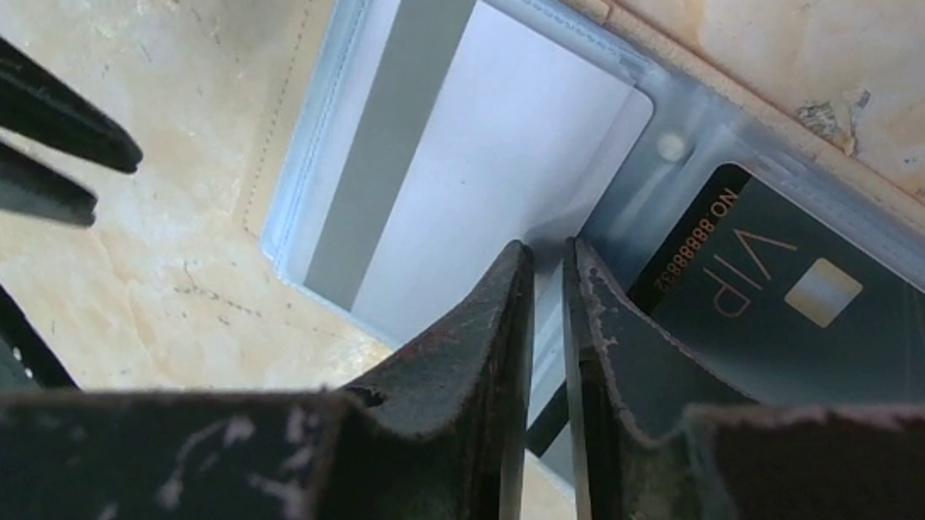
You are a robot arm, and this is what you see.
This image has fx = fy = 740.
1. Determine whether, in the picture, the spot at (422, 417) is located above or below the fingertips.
Below
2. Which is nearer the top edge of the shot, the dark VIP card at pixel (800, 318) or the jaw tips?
The jaw tips
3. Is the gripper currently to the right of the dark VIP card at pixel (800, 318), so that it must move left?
No
